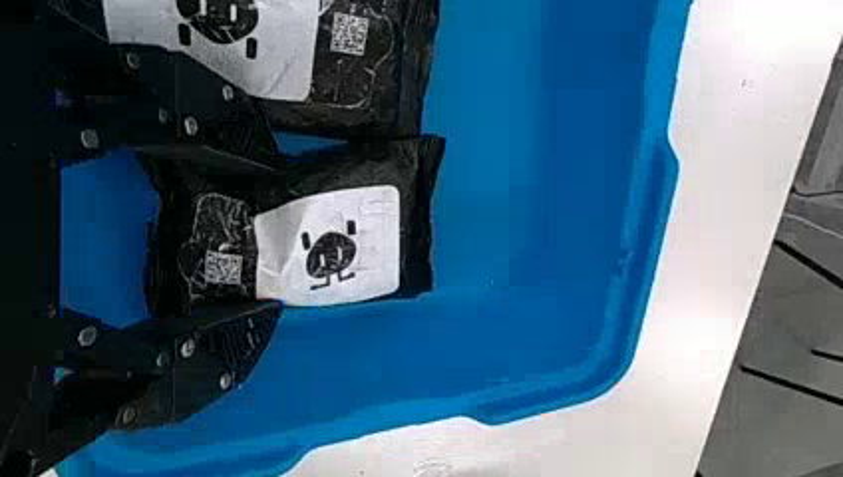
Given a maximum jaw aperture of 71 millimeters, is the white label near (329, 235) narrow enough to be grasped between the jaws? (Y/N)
Y.
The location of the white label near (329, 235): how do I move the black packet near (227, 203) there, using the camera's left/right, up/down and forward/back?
34 millimeters right, 11 millimeters down, 11 millimeters forward.
